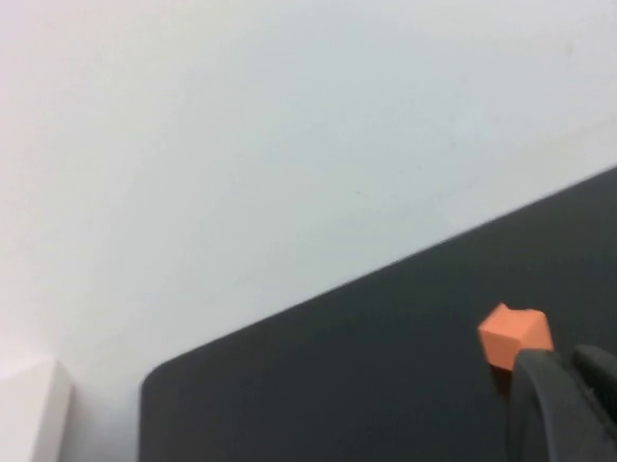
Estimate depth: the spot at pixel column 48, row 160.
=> approx. 66 cm
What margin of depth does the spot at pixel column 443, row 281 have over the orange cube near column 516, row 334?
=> approx. 19 cm
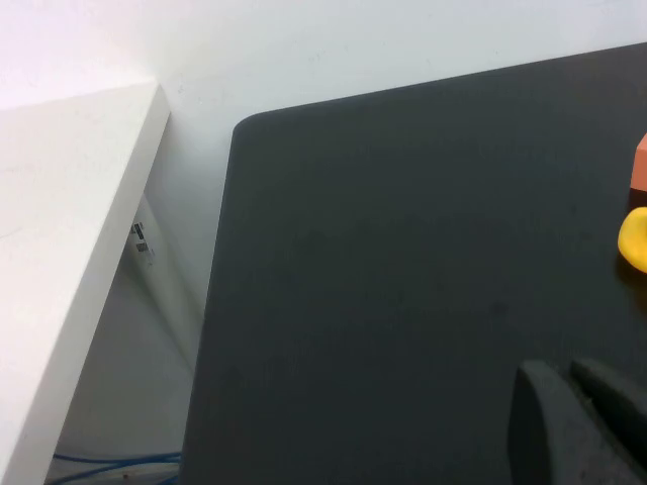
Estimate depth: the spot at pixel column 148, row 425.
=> approx. 123 cm
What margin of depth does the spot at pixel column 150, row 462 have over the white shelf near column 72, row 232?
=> approx. 81 cm
